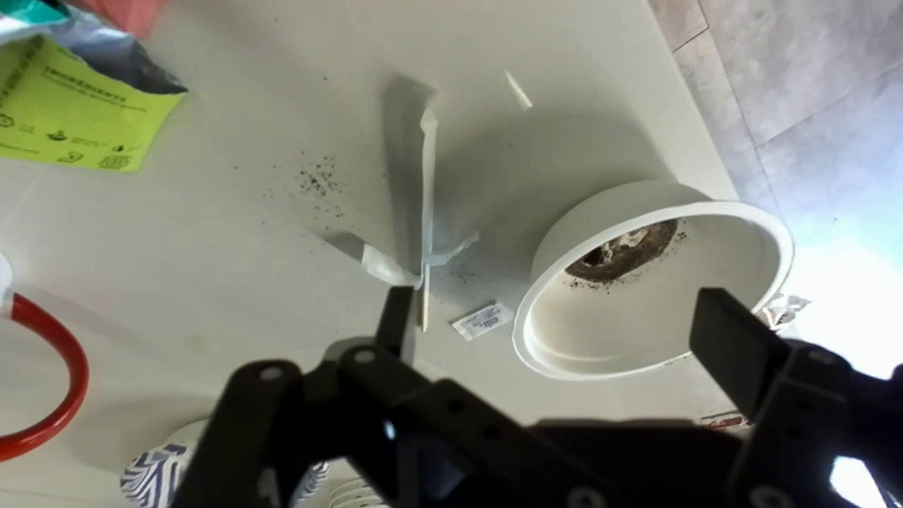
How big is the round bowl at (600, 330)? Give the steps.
True span ≈ 13.7 cm
Opposite edges: (514, 325), (778, 219)
Span in pixels = √((778 − 514)² + (325 − 219)²) = 284 px
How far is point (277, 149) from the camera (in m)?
0.24
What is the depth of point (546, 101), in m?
0.24
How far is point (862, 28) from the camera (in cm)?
122.5
